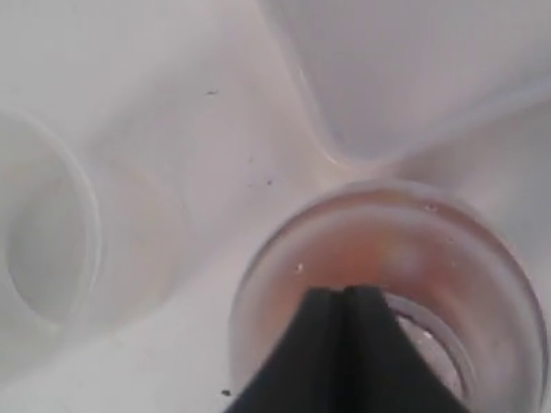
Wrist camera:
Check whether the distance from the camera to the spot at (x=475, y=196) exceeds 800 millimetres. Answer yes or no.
no
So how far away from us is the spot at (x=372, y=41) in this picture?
about 351 millimetres
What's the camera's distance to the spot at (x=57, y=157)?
about 364 millimetres
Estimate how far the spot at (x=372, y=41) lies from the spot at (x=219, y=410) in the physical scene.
about 202 millimetres
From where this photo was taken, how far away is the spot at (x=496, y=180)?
about 344 millimetres
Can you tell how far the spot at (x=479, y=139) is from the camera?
about 346 millimetres
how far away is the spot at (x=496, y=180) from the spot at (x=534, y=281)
about 54 millimetres
